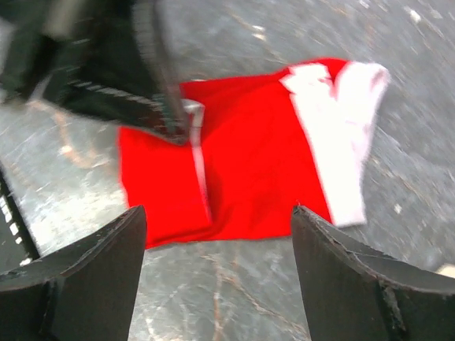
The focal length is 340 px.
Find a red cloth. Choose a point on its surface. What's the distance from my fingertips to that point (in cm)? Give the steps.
Where the fingertips would meet: at (218, 212), depth: about 15.0 cm
Red cloth: at (273, 157), depth: about 21.0 cm
Ahead = object depth - fingertip depth = 21.0 - 15.0 = 6.0 cm
Right of the fingertips: about 3.3 cm
Down from the fingertips: about -2.7 cm
Total distance = sqrt(ahead^2 + right^2 + down^2) = sqrt(6.0^2 + 3.3^2 + (-2.7)^2) = 7.4 cm
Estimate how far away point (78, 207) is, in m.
0.23
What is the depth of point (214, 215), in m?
0.21
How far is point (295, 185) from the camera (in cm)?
21.6
